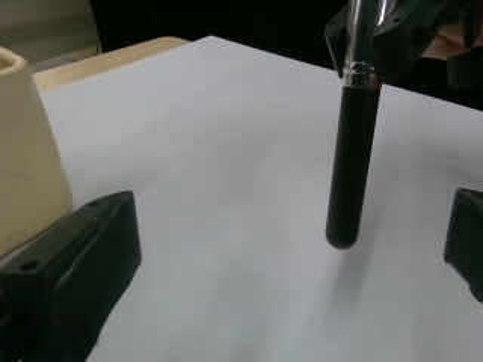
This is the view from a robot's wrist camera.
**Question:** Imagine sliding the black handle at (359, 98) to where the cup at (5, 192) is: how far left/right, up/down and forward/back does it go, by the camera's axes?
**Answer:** 18.3cm to the left, 4.2cm down and 3.8cm forward.

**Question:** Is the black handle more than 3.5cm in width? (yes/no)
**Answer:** No.

